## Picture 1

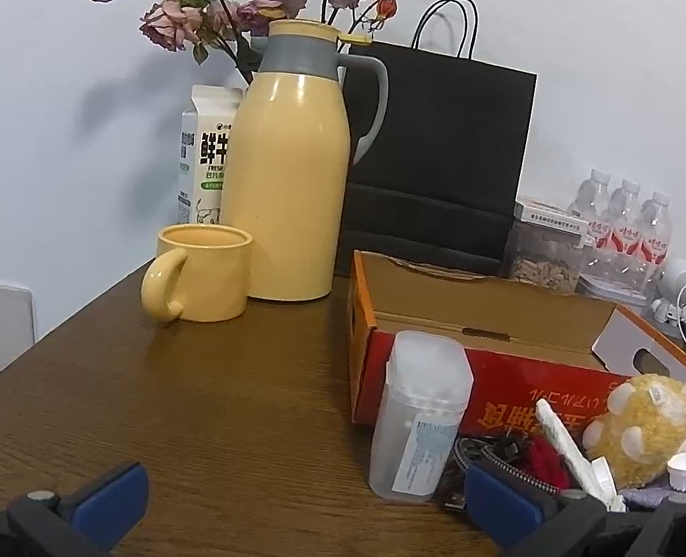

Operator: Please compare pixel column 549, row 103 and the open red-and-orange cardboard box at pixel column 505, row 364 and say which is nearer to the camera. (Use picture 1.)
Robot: open red-and-orange cardboard box at pixel column 505, row 364
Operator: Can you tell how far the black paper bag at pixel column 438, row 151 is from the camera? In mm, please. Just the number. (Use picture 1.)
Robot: 645
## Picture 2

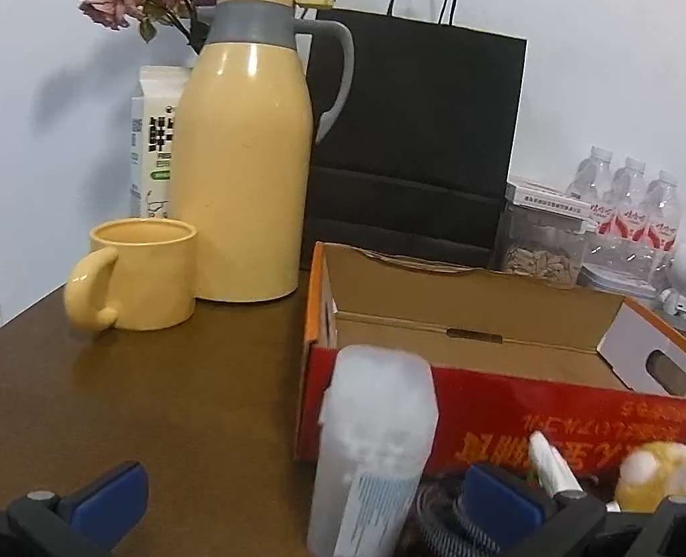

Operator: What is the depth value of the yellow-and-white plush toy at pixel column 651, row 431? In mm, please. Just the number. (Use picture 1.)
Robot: 248
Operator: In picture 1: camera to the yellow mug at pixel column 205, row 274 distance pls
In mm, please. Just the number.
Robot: 453
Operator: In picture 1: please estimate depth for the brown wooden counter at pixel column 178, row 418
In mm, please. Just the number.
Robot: 315
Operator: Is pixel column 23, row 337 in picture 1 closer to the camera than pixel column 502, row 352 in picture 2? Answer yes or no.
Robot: no
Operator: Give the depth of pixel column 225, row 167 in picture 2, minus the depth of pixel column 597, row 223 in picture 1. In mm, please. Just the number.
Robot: -278
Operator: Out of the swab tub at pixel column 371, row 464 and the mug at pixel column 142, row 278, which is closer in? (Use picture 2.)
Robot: swab tub
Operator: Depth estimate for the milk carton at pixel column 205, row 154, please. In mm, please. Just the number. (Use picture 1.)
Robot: 588
